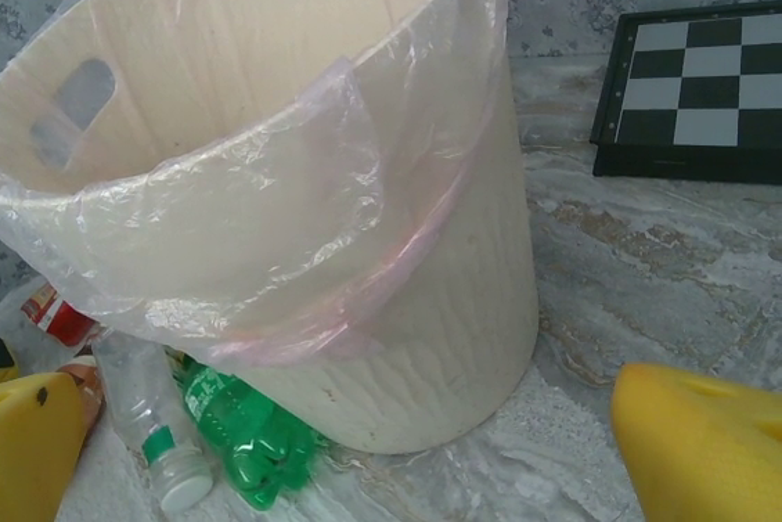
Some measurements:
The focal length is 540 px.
If the camera pans right, does the bin at x=251, y=151 leave the frame later or earlier than whatever is at the centre right now?
Answer: Earlier
When packing items in order from the camera's right side to its left side, would the gripper be packed before the green bottle at x=266, y=449?
Answer: Yes
